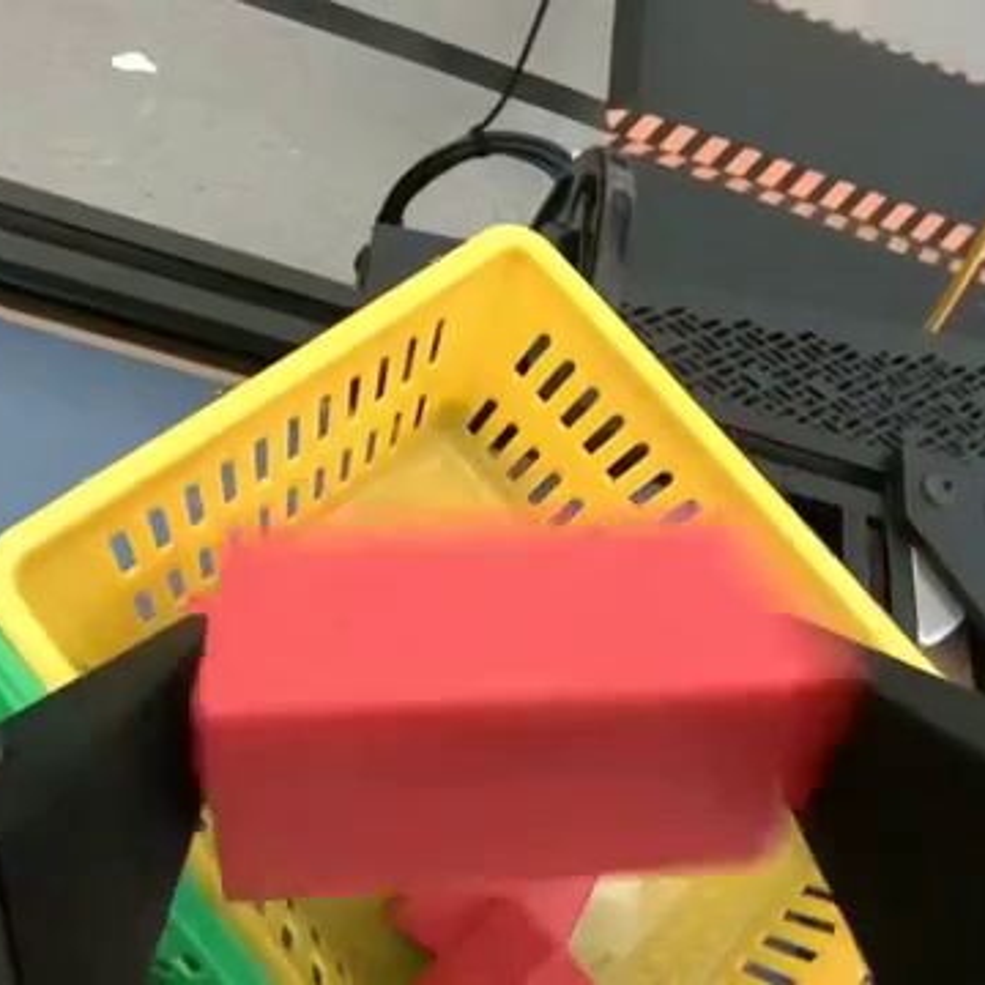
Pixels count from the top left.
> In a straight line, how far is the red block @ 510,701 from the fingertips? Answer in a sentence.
Measured at the fingertips, my distance to the red block @ 510,701 is 2.9 cm.
